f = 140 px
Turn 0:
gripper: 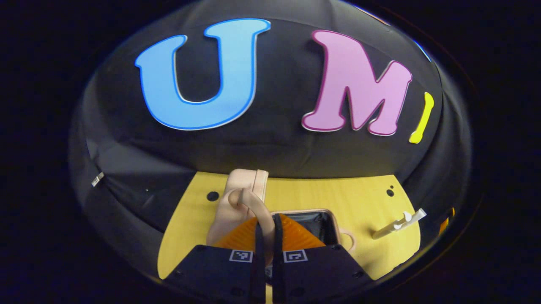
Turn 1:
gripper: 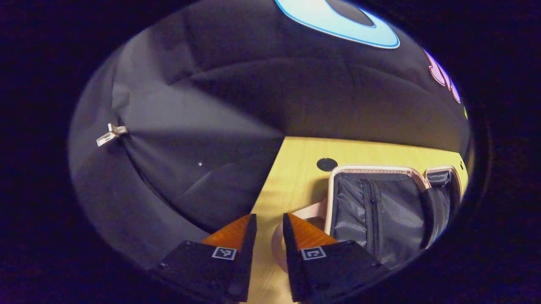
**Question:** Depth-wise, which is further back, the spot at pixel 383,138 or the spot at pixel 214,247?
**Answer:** Of the spot at pixel 383,138 and the spot at pixel 214,247, the one with the larger depth is the spot at pixel 383,138.

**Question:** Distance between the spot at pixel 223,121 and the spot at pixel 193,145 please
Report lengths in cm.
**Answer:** The Euclidean distance from the spot at pixel 223,121 to the spot at pixel 193,145 measures 11.6 cm.

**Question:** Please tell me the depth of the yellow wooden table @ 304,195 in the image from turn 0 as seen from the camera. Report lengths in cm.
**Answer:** The yellow wooden table @ 304,195 in the image from turn 0 is at a depth of 54.5 cm.

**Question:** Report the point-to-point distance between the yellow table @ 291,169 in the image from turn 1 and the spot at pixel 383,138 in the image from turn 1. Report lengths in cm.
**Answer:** The actual distance between the yellow table @ 291,169 in the image from turn 1 and the spot at pixel 383,138 in the image from turn 1 is close to 32.9 cm.

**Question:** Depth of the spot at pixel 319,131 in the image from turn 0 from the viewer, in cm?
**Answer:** The spot at pixel 319,131 in the image from turn 0 is at a depth of 34.8 cm.

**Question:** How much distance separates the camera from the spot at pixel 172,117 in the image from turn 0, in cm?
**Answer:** As far as I can tell, the spot at pixel 172,117 in the image from turn 0 is 26.8 cm from the camera.

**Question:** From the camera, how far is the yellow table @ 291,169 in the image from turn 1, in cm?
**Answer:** The depth of the yellow table @ 291,169 in the image from turn 1 is 34.1 cm.

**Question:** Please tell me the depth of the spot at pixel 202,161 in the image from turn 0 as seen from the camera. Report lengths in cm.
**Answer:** The scene depth at the spot at pixel 202,161 in the image from turn 0 is 48.3 cm.

